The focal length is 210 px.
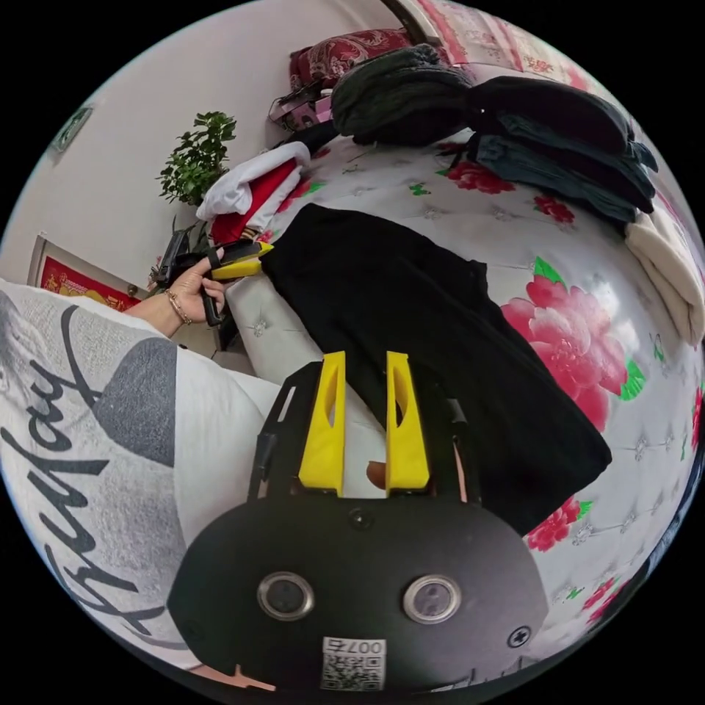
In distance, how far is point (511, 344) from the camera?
0.191 meters

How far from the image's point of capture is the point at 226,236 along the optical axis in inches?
19.02

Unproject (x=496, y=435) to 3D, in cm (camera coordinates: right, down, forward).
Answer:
(14.7, 7.8, 17.4)

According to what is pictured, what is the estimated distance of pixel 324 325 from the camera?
288 mm

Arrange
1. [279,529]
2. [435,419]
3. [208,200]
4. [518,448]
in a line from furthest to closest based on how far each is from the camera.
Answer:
[208,200] > [518,448] > [435,419] > [279,529]

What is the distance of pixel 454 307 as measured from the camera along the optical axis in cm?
22.2

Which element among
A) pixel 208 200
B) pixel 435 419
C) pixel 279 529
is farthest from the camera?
pixel 208 200

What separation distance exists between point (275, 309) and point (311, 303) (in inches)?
3.61

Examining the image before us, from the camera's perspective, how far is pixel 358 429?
23.7cm

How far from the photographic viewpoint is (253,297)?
399mm

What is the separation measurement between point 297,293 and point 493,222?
1.149 feet

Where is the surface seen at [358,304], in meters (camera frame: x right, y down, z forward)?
(0.005, -0.076, 0.278)

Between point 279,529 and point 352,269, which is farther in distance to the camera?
point 352,269

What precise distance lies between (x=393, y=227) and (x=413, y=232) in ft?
0.117

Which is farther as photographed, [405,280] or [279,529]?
[405,280]

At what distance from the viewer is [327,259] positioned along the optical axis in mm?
321

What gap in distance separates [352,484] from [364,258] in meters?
0.313

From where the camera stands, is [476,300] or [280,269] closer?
[476,300]

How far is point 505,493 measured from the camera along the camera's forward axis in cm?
15.5

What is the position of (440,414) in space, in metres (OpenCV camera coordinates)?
(0.035, 0.023, 0.078)

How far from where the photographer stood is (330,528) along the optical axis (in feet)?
0.138

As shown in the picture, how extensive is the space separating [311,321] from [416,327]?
0.499ft

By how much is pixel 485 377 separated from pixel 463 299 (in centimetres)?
9.8
